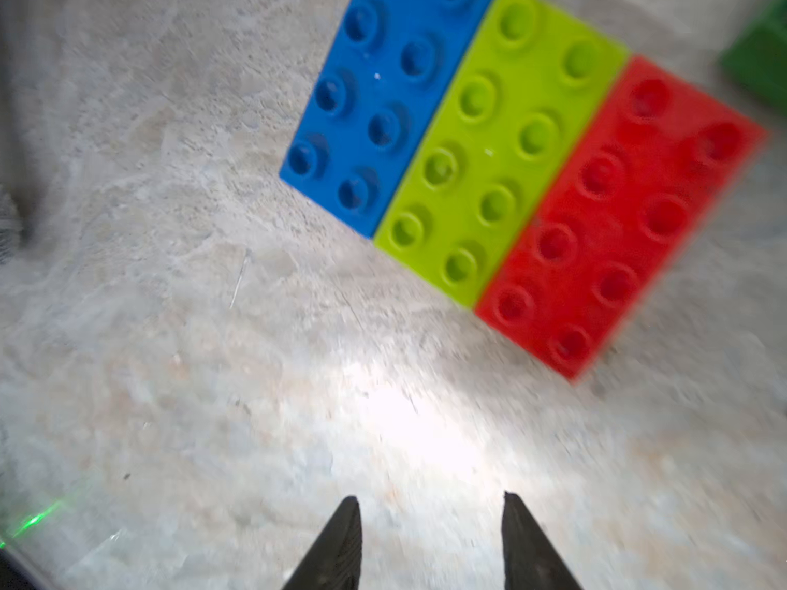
Query: Would the claim 'the built block located at (664,147) sits to the left of the joined lego block located at (540,70) from the camera's view' be a mistake?
Result: Yes.
Query: If the aim is to nudge the built block located at (664,147) so it ends up nearer the joined lego block located at (540,70), should the gripper contact the built block located at (664,147) on its left or right side from the camera's perspective?
Result: Right.
